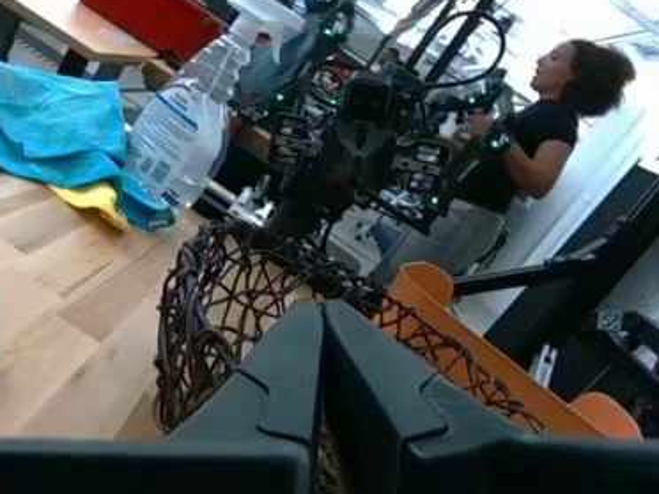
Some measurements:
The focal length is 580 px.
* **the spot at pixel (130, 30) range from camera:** 1892 millimetres
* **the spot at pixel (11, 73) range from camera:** 585 millimetres
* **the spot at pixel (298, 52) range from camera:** 645 millimetres
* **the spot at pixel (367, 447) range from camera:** 75 millimetres
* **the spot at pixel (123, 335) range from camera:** 418 millimetres
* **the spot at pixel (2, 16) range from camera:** 1435 millimetres
